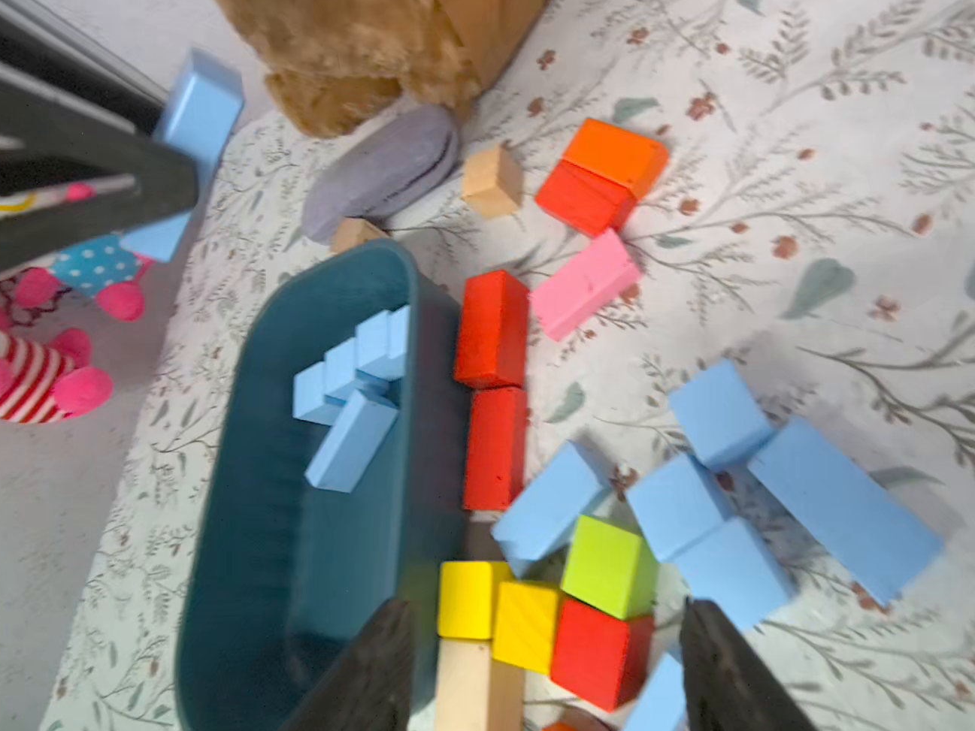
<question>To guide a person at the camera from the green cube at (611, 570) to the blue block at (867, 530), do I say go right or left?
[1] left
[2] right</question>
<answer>2</answer>
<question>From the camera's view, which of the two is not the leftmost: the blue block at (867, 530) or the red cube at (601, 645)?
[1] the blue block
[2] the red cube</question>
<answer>1</answer>
